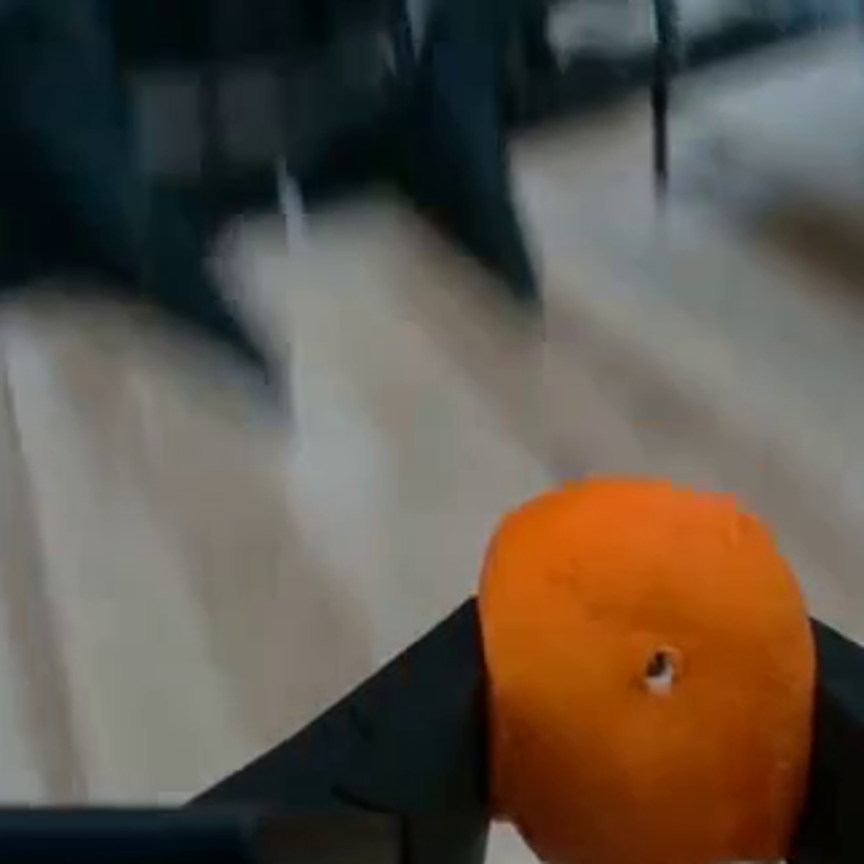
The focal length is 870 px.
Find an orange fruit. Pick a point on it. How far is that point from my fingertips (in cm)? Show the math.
Where the fingertips would meet: pixel (633, 636), depth ≈ 10.9 cm
Orange fruit: pixel (640, 603), depth ≈ 8.2 cm
Forward = object depth - fingertip depth = 8.2 - 10.9 = -2.7 cm
Right of the fingertips ≈ -0.2 cm
Down from the fingertips ≈ -0.8 cm
Distance = √(forward² + right² + down²) = √((-2.7)² + (-0.2)² + (-0.8)²) = 2.8 cm
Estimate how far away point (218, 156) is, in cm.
21.6
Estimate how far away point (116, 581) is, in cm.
30.5
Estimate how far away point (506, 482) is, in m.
0.327
